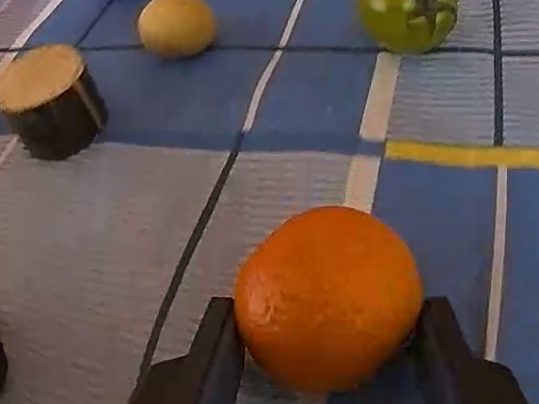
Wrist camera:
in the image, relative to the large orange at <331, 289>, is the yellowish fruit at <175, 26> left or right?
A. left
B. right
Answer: A
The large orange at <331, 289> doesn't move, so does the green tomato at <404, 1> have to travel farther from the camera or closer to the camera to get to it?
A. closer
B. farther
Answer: A
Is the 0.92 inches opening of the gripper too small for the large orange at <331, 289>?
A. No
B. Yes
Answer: B
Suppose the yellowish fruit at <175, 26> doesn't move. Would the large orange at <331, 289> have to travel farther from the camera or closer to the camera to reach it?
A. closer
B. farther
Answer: B
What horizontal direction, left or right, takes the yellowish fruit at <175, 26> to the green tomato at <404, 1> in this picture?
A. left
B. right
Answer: B
